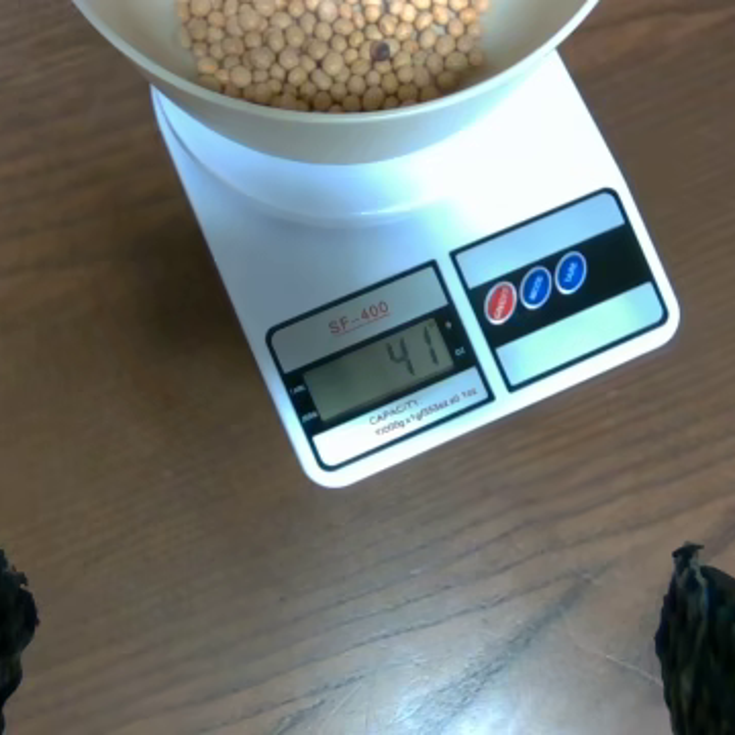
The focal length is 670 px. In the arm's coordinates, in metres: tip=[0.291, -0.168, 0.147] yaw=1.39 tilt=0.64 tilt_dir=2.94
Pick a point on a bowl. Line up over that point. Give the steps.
Bowl: at (352, 129)
Where the gripper would land: (341, 536)
Offset right in the picture ≈ 0.001 m
Offset up in the picture ≈ 0.107 m
Picture right, in the arm's axes = (cos(yaw), sin(yaw)) = (cos(1.39), sin(1.39)) = (0.180, 0.984)
Picture up, in the arm's axes = (-sin(yaw), cos(yaw)) = (-0.984, 0.180)
Move = offset right × picture right + offset up × picture up = 0.001 × (0.180, 0.984) + 0.107 × (-0.984, 0.180) = (-0.105, 0.020) m
Goal = tip + move = (0.291, -0.168) + (-0.105, 0.020) = (0.186, -0.148) m
Distance to move = √((-0.105)² + 0.020²) = 0.107 m
Lined up before the move (within 0.02 m)? 0.107 ≥ 0.02, so no
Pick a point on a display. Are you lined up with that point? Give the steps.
Display: at (397, 360)
Where the gripper would land: (341, 536)
Offset right in the picture ≈ 0.019 m
Offset up in the picture ≈ 0.063 m
Picture right, in the arm's axes = (cos(yaw), sin(yaw)) = (cos(1.39), sin(1.39)) = (0.180, 0.984)
Picture up, in the arm's axes = (-sin(yaw), cos(yaw)) = (-0.984, 0.180)
Move = offset right × picture right + offset up × picture up = 0.019 × (0.180, 0.984) + 0.063 × (-0.984, 0.180) = (-0.059, 0.030) m
Goal = tip + move = (0.291, -0.168) + (-0.059, 0.030) = (0.232, -0.138) m
Distance to move = √((-0.059)² + 0.030²) = 0.066 m
Lined up (within 0.02 m)? 0.066 ≥ 0.02, so no
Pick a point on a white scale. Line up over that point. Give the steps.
White scale: at (448, 284)
Where the gripper would land: (341, 536)
Offset right in the picture ≈ 0.037 m
Offset up in the picture ≈ 0.091 m
Picture right, in the arm's axes = (cos(yaw), sin(yaw)) = (cos(1.39), sin(1.39)) = (0.180, 0.984)
Picture up, in the arm's axes = (-sin(yaw), cos(yaw)) = (-0.984, 0.180)
Move = offset right × picture right + offset up × picture up = 0.037 × (0.180, 0.984) + 0.091 × (-0.984, 0.180) = (-0.083, 0.053) m
Goal = tip + move = (0.291, -0.168) + (-0.083, 0.053) = (0.208, -0.115) m
Distance to move = √((-0.083)² + 0.053²) = 0.098 m
Lined up before the move (within 0.02 m)? 0.098 ≥ 0.02, so no
